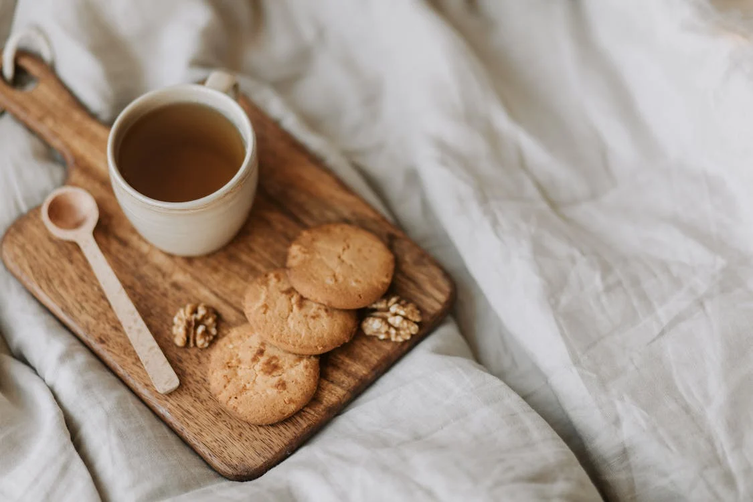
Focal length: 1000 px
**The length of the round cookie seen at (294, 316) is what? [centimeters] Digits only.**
6.1

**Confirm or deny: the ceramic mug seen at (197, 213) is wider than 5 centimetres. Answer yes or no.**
Yes.

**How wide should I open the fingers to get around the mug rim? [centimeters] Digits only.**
7.8

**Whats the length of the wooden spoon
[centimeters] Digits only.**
13.1

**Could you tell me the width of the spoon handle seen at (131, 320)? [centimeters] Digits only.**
1.1

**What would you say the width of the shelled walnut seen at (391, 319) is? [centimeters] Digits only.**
2.5

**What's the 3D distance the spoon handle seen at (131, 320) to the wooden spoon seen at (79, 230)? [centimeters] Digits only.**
6.6

